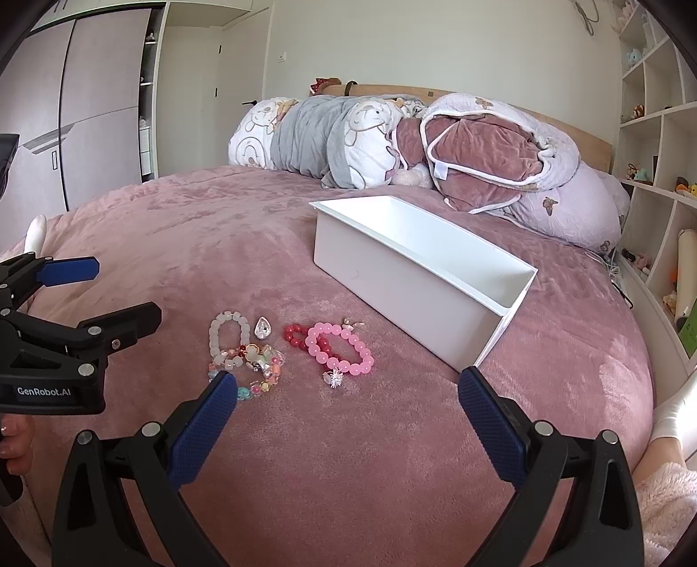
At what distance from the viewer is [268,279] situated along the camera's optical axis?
0.35 metres

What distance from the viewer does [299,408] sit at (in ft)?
0.71

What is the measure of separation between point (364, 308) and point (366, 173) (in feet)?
2.00

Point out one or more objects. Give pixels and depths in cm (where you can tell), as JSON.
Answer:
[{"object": "small silver charm", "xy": [335, 378], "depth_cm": 24.9}, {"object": "multicolour bead bracelet", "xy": [259, 373]}, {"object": "red bead bracelet", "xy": [296, 335]}, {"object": "door", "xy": [103, 97]}, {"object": "white bead bracelet", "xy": [228, 336]}, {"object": "open white box", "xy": [419, 280], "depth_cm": 27.7}]

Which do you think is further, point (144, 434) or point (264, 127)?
point (264, 127)

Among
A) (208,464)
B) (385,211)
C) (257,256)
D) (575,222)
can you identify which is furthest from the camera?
(575,222)

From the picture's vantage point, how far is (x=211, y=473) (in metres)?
0.15

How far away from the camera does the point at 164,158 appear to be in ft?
6.79

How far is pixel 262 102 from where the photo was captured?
1.21m

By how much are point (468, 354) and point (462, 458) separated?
10.9 cm

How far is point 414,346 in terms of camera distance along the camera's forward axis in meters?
0.31

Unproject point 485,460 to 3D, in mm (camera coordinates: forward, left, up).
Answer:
(176, -117, -150)

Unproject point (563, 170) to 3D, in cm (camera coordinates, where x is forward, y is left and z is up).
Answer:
(66.7, -74.3, 39.7)

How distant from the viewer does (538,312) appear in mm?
390

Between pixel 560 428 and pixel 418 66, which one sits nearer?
pixel 560 428

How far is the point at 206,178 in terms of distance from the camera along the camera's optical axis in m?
0.99

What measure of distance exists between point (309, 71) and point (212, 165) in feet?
5.36

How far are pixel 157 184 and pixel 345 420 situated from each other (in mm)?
1129
